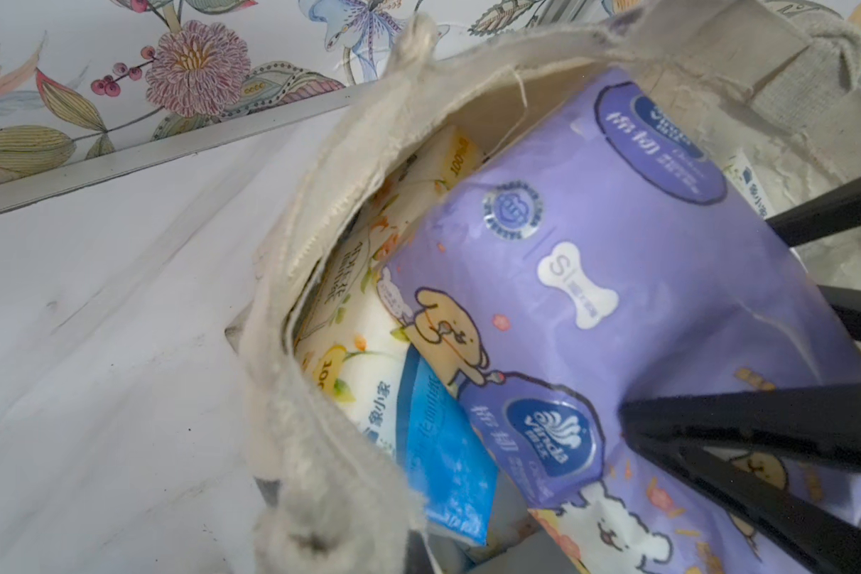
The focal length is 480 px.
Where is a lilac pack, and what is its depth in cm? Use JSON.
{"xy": [594, 281], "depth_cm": 12.1}
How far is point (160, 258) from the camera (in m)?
0.356
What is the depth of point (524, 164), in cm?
12.7
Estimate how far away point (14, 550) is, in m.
0.268
